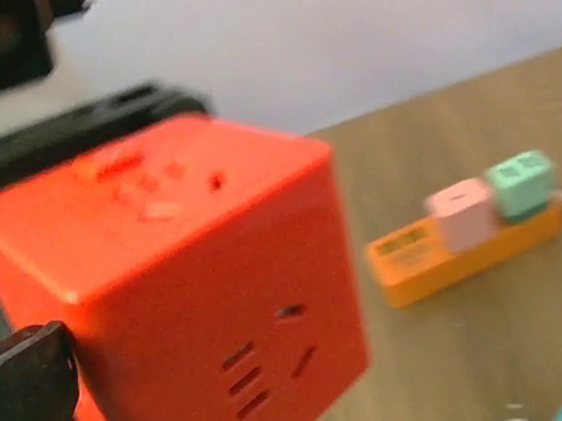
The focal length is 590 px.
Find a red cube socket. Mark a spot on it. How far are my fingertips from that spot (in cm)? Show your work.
Where the fingertips would meet: at (346, 356), depth ≈ 9.6 cm
Red cube socket: at (186, 246), depth ≈ 9.8 cm
Ahead = object depth − fingertip depth = 9.8 − 9.6 = 0.2 cm
Right of the fingertips ≈ -2.7 cm
Down from the fingertips ≈ -1.8 cm
Distance = √(ahead² + right² + down²) = √(0.2² + (-2.7)² + (-1.8)²) = 3.3 cm
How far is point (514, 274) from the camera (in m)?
0.457
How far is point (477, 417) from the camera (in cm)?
38.5
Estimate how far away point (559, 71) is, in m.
0.629
